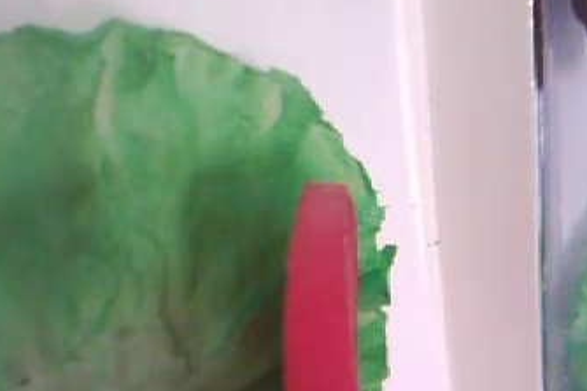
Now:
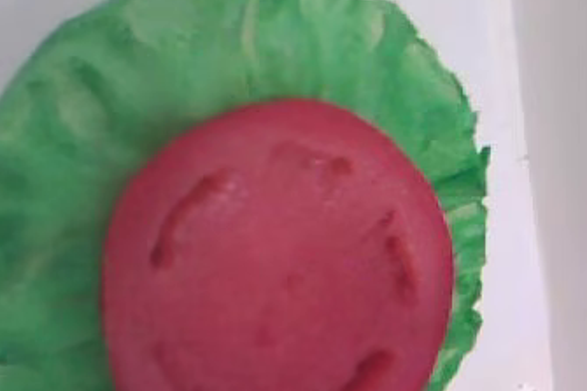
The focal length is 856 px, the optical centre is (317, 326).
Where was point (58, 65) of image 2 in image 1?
out of view
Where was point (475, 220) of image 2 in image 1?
[375, 326]
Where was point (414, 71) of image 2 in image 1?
[315, 158]
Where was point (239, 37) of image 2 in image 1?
[91, 115]
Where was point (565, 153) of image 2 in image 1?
[481, 241]
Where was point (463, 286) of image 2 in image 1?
out of view
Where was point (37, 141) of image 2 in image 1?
out of view
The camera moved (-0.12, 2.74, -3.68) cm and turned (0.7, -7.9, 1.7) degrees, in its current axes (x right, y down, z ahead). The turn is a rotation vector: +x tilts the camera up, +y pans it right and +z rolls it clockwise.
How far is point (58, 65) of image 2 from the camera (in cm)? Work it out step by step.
Same point in image 1: out of view, so can't triangulate
Depth ≈ 15.7 cm
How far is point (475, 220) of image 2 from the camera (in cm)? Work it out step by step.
Same point in image 1: (375, 326)
Lens distortion: small
With the camera's turn undone = (375, 326) rotated by (-0.7, 7.9, -1.7) degrees = (496, 333)
Parallax in y = 333 − 220 = 113 px
Pixels from centre = 333 − 326 = 7 px
Depth = (focal length × move down − pixels from centre × move ahead) / parallax = (856 × 2.74 − 7 × (-3.68)) / 113 = (2345.44 − (-25.76)) / 113 = 2371.2 / 113 = 21.0 cm
